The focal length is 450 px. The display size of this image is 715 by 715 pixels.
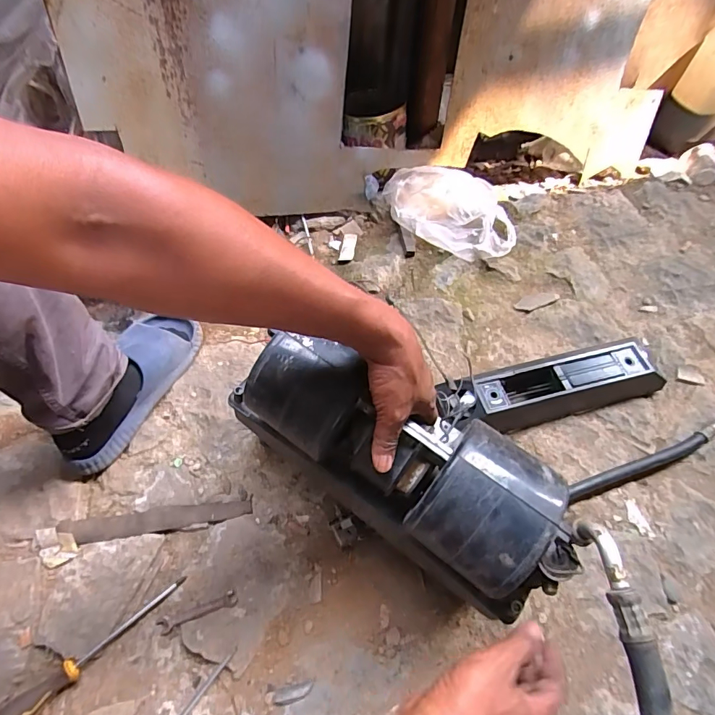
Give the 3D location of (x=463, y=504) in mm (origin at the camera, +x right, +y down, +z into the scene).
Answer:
(92, 127, 387)

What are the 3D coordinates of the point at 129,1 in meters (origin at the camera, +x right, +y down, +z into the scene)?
(-0.310, -0.483, 0.605)

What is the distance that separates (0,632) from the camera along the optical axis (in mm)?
553

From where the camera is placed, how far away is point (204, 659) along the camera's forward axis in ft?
1.84

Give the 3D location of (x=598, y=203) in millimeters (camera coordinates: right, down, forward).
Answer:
(549, -351, 1015)

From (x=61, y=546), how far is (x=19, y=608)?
0.08m

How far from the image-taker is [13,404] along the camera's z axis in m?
0.71

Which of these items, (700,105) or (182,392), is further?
(700,105)

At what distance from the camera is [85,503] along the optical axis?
63.4cm

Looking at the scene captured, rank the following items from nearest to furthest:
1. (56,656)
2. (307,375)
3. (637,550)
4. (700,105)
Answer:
(307,375) → (56,656) → (637,550) → (700,105)

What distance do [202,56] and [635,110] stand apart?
907 millimetres

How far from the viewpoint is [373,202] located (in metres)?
0.98

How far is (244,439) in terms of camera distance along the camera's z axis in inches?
27.40

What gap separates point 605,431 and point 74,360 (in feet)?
2.58

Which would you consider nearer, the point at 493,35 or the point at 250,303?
the point at 250,303

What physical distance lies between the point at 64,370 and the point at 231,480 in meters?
0.28

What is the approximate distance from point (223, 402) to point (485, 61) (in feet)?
2.60

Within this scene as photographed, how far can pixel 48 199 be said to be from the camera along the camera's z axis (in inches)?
8.60

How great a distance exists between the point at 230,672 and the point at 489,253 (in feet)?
2.67

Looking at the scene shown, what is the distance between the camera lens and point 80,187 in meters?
0.23

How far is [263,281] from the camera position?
0.991 ft

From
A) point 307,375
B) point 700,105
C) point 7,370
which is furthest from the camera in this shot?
point 700,105

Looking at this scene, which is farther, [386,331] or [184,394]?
[184,394]
